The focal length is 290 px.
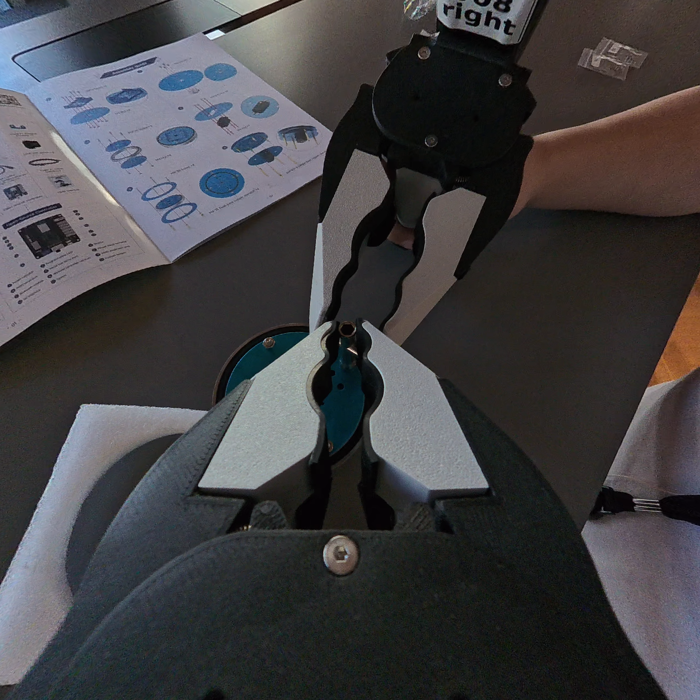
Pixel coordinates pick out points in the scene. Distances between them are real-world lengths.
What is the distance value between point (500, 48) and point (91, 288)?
0.28 metres

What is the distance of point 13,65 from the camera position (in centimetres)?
32.4

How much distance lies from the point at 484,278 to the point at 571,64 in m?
0.39

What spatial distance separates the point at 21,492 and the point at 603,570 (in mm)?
384

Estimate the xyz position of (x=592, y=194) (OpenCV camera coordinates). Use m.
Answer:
(0.200, -0.128, 0.242)

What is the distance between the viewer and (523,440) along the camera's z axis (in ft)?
0.64

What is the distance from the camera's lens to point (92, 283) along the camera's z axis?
208mm

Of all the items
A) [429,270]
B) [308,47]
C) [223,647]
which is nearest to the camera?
[223,647]

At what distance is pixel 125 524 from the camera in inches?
2.30

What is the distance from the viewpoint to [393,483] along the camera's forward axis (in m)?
0.07

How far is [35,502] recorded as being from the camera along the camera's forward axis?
0.547 feet

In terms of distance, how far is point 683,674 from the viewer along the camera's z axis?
0.555 ft

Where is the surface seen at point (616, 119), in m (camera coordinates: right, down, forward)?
(0.199, -0.172, 0.218)

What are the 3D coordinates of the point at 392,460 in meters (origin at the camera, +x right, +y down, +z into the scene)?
(0.010, 0.026, 0.070)

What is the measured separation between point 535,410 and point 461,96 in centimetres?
19.0

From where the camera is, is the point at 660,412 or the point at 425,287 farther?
the point at 660,412

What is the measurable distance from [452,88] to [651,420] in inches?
10.82

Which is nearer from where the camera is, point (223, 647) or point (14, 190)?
point (223, 647)

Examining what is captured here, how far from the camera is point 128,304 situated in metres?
0.22

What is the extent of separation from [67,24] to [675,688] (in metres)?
0.83

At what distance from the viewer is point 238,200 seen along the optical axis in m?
0.26

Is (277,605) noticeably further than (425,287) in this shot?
No

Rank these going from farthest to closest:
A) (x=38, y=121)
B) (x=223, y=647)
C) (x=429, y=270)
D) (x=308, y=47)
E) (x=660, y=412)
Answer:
1. (x=308, y=47)
2. (x=38, y=121)
3. (x=660, y=412)
4. (x=429, y=270)
5. (x=223, y=647)
